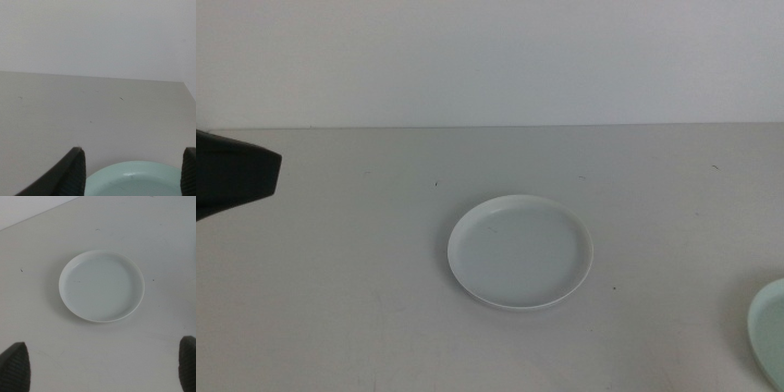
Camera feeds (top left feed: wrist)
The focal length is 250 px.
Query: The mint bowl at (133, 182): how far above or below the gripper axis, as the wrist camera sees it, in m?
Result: 0.145 down
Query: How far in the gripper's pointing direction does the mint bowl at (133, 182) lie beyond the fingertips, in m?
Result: 0.168
